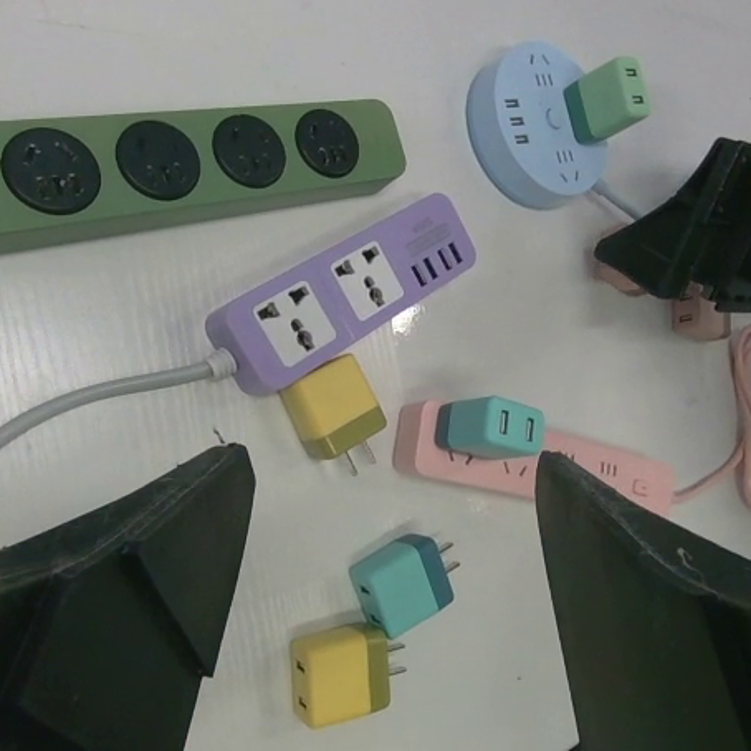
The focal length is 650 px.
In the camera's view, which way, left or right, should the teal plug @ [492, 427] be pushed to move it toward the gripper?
left

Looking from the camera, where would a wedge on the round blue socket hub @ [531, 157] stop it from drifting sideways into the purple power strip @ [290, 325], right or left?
left

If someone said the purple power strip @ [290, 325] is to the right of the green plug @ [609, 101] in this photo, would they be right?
no

